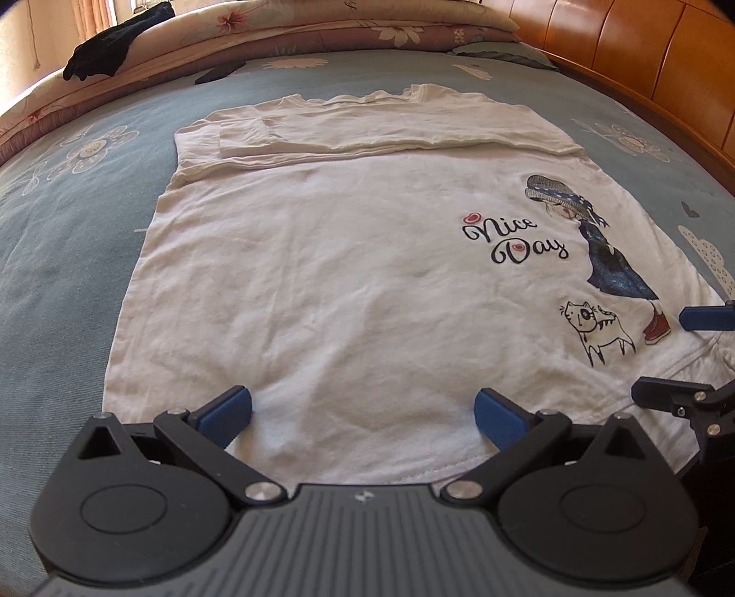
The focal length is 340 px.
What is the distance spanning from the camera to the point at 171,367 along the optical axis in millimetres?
152

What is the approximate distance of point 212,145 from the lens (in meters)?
0.299

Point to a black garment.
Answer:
(110, 55)

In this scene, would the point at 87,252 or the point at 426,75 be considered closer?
the point at 87,252

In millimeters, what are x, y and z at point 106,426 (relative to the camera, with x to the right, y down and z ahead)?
(-71, 33, 71)

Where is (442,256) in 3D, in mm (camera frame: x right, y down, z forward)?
(48, -32, 205)

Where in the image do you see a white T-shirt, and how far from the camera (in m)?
(348, 256), 0.202 m

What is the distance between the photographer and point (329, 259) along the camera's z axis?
0.656 ft

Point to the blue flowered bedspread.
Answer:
(60, 220)

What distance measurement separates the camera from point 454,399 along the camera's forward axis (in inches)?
5.82

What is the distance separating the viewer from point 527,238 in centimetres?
21.6

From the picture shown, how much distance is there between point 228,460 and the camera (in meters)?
0.070

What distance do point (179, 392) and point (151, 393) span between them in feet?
0.054

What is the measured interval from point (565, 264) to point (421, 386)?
0.139 meters

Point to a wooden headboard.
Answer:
(643, 55)

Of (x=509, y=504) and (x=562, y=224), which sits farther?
(x=562, y=224)

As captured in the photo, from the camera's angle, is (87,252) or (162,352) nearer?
(162,352)

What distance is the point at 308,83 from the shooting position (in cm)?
47.5

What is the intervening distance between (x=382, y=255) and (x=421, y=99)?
0.333m

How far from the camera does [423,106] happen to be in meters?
0.377

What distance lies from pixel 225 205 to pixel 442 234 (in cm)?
15.9
